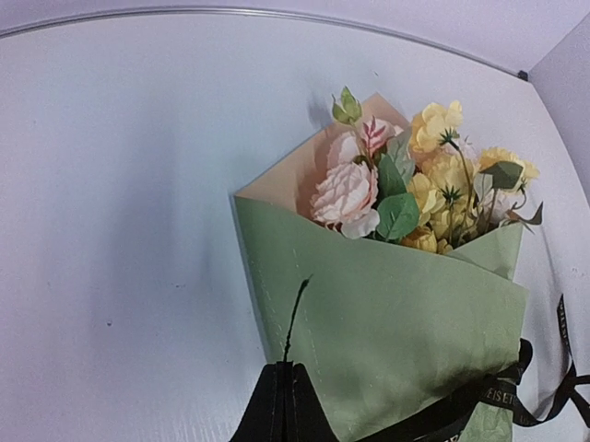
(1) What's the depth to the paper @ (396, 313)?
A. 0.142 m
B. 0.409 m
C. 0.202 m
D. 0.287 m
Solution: C.
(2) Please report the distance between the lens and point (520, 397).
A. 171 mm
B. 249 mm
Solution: B.
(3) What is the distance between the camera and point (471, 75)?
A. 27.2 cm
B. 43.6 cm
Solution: B.
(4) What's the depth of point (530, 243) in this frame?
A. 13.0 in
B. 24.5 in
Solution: A.
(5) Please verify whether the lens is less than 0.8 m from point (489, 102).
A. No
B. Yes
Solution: B.
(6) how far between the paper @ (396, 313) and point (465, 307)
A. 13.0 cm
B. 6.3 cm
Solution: B.
